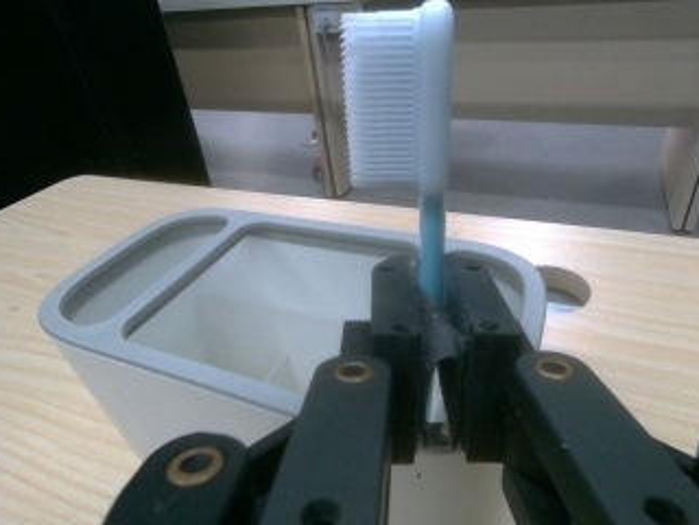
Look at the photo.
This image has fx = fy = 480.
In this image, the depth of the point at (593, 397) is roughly 0.063 metres.
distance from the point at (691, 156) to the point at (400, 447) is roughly 1.498 metres
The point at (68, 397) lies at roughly 0.279 metres from the camera.
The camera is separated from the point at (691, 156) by 1.220 metres.
